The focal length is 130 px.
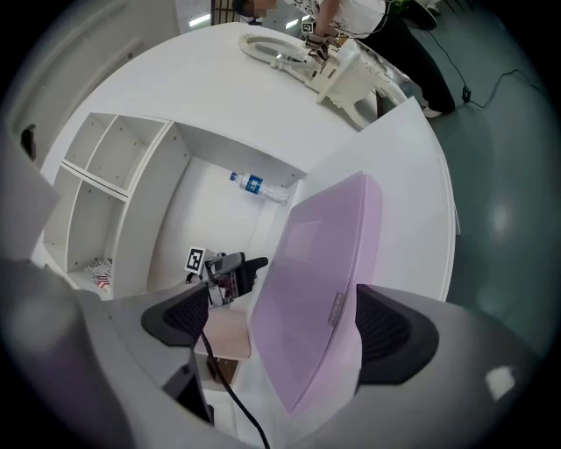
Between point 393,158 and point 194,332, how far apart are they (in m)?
0.289

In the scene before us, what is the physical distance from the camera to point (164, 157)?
1.152ft

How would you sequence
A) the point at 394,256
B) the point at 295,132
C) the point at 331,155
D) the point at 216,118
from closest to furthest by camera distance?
1. the point at 394,256
2. the point at 331,155
3. the point at 216,118
4. the point at 295,132

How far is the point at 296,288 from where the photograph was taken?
7.35 inches

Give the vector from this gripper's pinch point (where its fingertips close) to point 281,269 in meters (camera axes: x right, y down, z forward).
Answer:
(0.010, 0.043, 0.153)

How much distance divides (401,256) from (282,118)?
87.7 centimetres

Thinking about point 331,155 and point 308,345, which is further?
point 331,155

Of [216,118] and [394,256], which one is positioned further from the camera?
[216,118]

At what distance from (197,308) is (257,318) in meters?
0.240

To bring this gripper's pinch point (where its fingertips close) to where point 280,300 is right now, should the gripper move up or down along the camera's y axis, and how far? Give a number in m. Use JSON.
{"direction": "down", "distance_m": 0.083}

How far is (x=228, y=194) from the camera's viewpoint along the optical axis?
606 millimetres

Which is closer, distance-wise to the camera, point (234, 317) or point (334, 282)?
point (334, 282)

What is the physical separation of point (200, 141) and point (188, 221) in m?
0.352

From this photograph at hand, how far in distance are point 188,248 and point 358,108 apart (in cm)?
144.9

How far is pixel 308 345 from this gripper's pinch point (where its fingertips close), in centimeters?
9.6

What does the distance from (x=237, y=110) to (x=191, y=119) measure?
26.0 cm

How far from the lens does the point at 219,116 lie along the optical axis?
22.45 inches

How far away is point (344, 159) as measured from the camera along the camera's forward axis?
0.847 ft

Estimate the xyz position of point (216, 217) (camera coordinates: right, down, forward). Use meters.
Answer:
(-0.297, -0.025, 0.588)

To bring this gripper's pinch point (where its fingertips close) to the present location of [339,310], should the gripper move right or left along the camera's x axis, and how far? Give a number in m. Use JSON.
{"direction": "right", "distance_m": 0.064}

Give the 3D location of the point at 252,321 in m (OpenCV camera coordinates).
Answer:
(-0.070, 0.246, 0.282)

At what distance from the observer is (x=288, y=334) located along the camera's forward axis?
15.3cm

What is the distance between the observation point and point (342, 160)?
0.267 m

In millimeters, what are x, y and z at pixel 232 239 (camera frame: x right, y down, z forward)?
(-225, 83, 607)

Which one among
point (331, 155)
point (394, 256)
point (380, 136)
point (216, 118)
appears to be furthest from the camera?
point (216, 118)

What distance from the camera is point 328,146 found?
0.766 m

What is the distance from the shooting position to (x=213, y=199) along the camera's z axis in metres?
0.584
